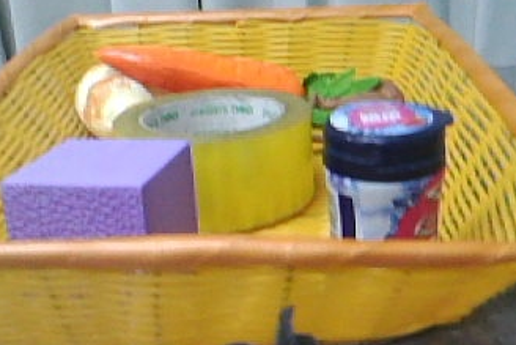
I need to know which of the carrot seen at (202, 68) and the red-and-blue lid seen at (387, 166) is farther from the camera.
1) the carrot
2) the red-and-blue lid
1
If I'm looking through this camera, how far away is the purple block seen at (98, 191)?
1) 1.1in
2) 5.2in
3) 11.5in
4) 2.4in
3
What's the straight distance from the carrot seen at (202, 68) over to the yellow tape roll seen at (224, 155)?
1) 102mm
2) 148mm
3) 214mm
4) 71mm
2
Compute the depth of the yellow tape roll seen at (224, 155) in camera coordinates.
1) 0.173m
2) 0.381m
2
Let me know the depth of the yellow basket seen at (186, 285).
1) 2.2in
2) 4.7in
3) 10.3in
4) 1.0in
3
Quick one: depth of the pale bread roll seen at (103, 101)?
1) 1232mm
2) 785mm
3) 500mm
3
